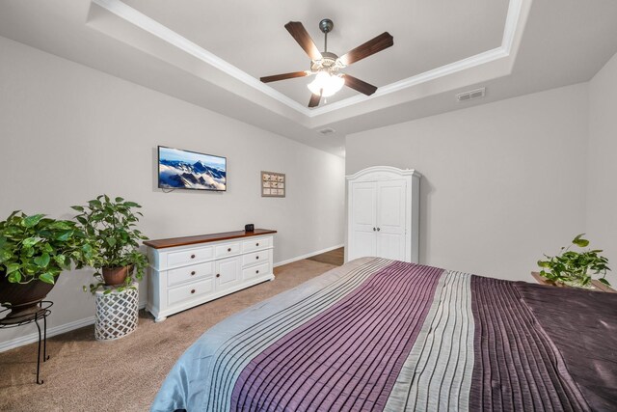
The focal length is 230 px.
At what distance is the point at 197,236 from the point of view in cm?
303

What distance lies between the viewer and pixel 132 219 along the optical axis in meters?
2.20

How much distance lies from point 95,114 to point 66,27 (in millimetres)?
763

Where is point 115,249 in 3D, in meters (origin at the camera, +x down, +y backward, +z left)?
(0.40, -2.14, 1.80)

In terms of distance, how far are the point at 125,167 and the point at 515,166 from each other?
464cm

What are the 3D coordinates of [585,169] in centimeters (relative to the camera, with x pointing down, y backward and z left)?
(-40, -254, -306)

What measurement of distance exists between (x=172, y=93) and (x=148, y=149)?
0.75 m

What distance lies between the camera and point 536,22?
1729mm

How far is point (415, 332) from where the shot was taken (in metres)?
0.96

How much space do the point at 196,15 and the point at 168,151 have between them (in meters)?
1.47

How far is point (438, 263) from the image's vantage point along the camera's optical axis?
3395 mm

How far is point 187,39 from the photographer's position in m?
2.29

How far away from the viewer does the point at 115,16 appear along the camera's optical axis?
192cm

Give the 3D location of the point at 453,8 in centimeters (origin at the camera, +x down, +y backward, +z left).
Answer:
(-165, -192, -121)

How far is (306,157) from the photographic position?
5.08 m

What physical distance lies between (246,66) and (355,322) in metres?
2.90

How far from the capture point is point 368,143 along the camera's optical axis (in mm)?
4098

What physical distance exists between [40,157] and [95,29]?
1.23m

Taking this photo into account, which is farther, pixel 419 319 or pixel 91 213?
pixel 91 213

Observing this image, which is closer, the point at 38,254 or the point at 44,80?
the point at 38,254

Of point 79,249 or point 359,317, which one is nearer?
point 359,317

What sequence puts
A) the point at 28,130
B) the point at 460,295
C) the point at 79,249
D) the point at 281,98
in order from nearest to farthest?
1. the point at 460,295
2. the point at 79,249
3. the point at 28,130
4. the point at 281,98

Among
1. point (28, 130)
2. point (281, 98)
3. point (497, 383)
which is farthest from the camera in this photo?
point (281, 98)
